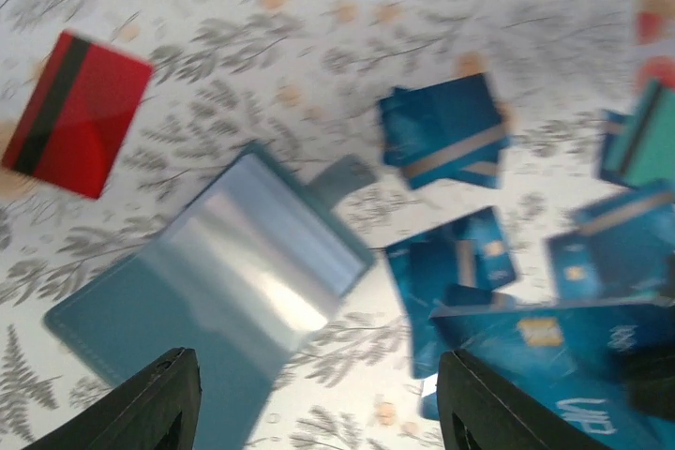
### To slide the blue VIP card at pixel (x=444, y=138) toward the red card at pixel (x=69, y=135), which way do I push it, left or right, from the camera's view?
left

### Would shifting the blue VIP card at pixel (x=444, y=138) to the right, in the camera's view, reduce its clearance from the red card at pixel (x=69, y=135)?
no

